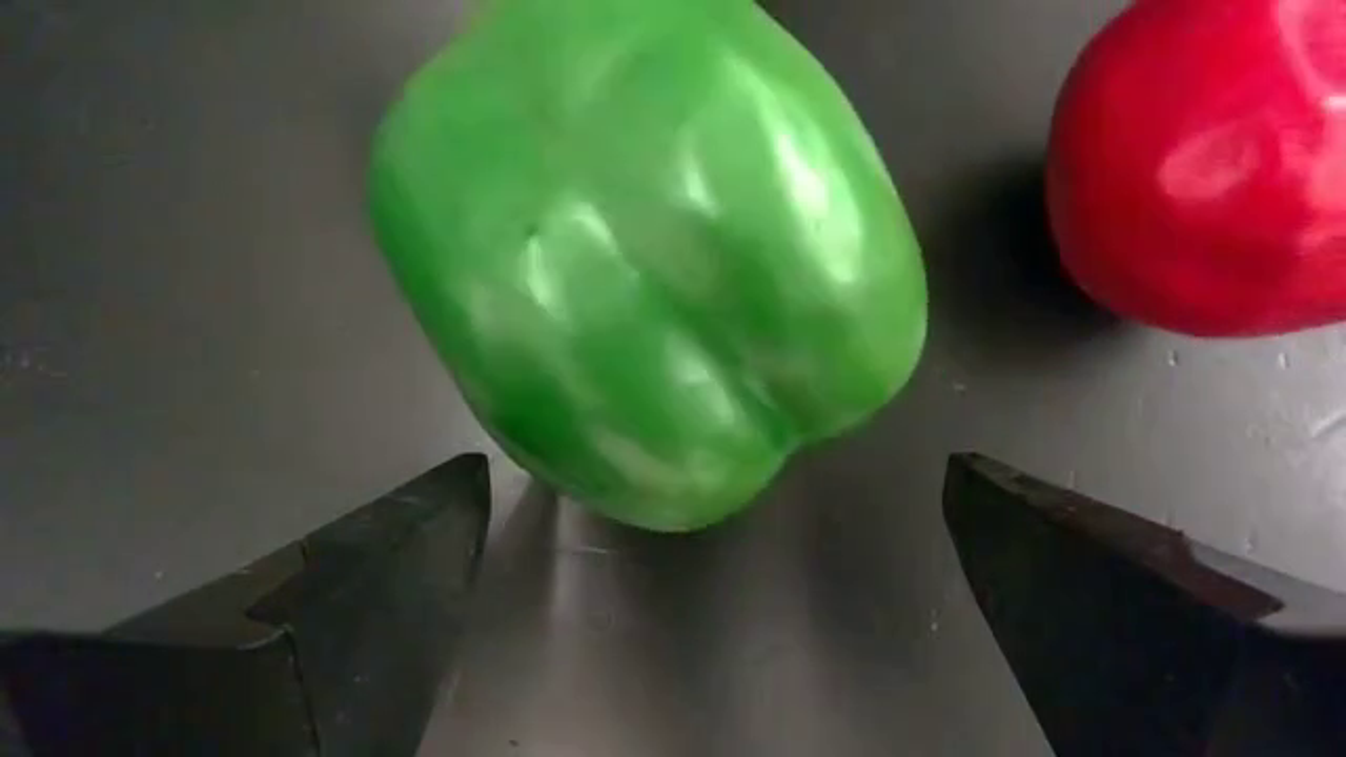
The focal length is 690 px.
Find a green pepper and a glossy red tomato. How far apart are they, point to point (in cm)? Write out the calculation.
Green pepper: pixel (642, 230), depth ≈ 7.7 cm
Glossy red tomato: pixel (1199, 127), depth ≈ 10.4 cm
Difference across the image ≈ 8.7 cm
Depth difference = 10.4 − 7.7 = 2.7 cm
Straight-line distance = √(difference across the image² + depth difference²) = √(8.7² + 2.7²) = 9.1 cm
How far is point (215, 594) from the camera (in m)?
0.064
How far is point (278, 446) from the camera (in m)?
0.141
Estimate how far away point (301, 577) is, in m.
0.067
